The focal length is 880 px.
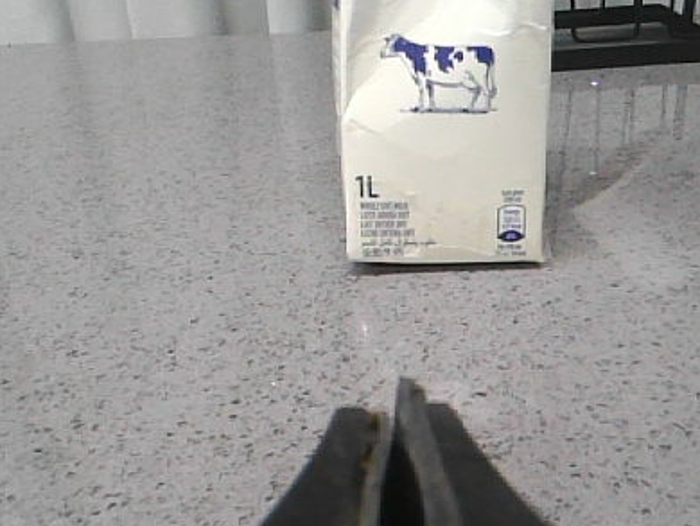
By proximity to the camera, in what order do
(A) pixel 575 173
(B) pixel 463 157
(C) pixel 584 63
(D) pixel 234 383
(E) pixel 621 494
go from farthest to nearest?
(C) pixel 584 63, (A) pixel 575 173, (B) pixel 463 157, (D) pixel 234 383, (E) pixel 621 494

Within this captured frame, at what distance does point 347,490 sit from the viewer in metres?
0.092

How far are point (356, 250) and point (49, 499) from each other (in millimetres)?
139

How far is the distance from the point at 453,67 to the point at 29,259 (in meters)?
0.194

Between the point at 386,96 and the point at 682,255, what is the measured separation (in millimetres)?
129

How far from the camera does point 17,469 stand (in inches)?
9.67

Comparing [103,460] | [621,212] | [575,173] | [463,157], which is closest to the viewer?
[103,460]

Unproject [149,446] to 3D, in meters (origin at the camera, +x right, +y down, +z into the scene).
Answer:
(-0.056, 0.051, 0.250)

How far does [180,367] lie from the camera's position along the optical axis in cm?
28.6

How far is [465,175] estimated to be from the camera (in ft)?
1.018

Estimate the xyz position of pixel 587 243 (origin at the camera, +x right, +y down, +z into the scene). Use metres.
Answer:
(0.094, -0.008, 0.344)

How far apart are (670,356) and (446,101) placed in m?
0.111

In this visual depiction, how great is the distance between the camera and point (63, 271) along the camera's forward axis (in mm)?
358

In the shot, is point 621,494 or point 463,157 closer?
point 621,494

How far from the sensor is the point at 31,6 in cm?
75.5

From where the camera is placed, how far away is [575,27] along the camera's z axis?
671mm

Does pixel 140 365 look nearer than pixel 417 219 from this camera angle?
Yes

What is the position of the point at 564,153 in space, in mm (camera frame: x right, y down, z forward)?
(108, -55, 439)

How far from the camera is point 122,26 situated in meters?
0.760

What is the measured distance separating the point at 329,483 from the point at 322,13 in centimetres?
69.3

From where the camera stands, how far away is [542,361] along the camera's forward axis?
272mm

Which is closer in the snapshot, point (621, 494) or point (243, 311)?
point (621, 494)

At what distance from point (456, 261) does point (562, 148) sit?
149 mm
